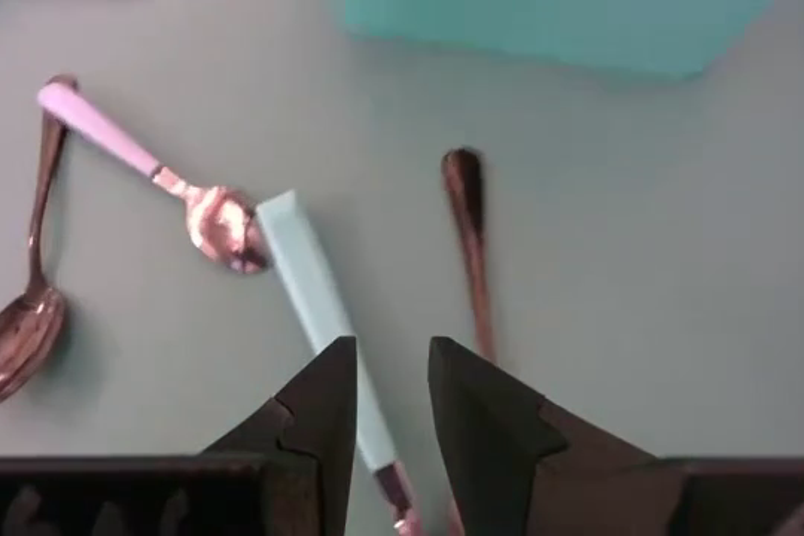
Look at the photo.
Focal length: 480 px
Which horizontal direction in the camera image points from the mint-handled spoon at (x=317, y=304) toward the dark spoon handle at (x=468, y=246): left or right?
right
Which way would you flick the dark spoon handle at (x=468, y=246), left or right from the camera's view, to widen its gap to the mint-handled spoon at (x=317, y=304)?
right
